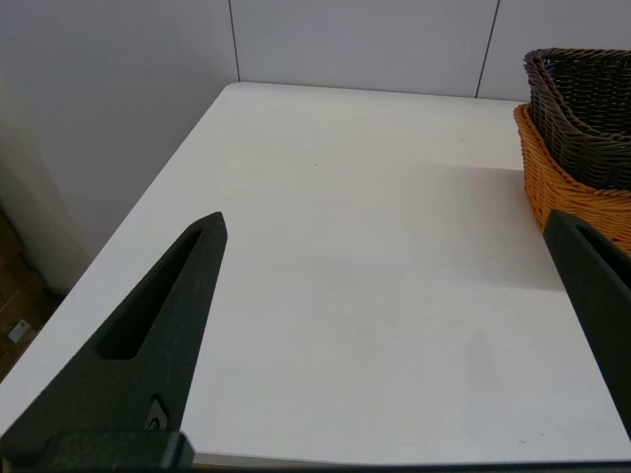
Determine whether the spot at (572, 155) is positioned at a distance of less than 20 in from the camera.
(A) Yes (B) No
A
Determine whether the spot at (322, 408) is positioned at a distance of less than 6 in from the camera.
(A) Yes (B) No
B
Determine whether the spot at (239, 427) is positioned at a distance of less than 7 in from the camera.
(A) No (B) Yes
A
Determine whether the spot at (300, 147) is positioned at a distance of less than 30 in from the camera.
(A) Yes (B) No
A
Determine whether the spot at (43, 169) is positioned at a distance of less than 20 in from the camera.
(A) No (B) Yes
A
